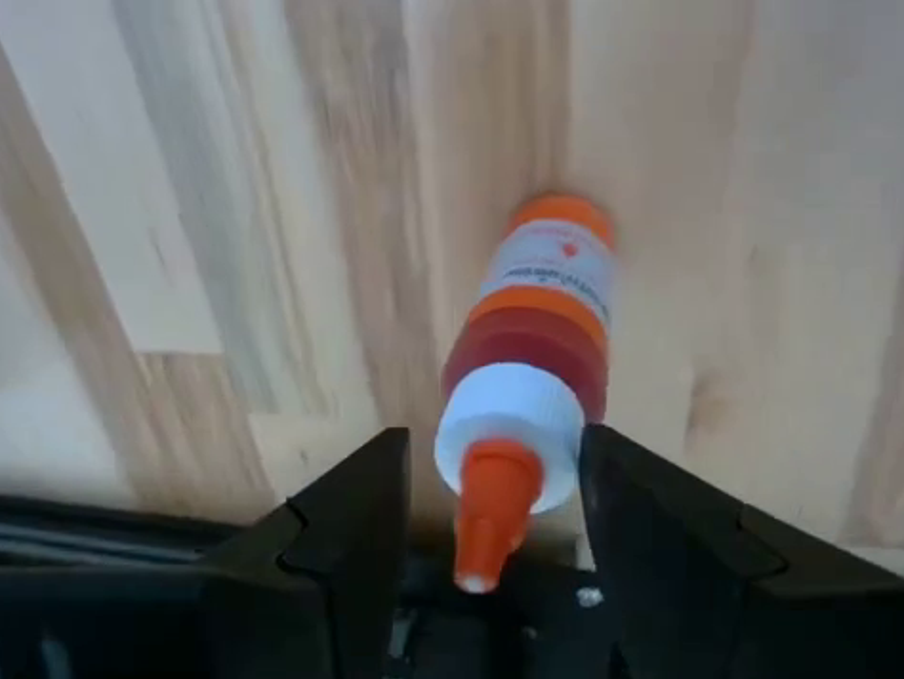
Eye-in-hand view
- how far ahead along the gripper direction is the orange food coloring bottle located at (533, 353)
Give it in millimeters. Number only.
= 5
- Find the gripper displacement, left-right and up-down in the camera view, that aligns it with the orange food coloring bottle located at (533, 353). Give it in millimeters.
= right: 6, then up: 18
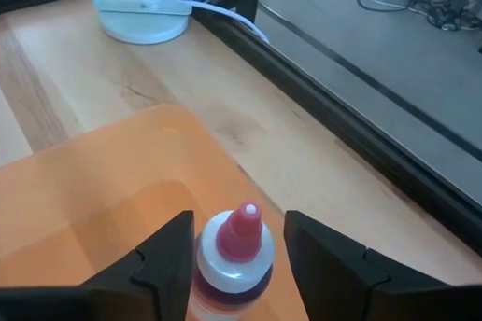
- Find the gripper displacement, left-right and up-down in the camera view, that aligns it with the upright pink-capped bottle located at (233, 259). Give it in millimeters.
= left: 3, then down: 9
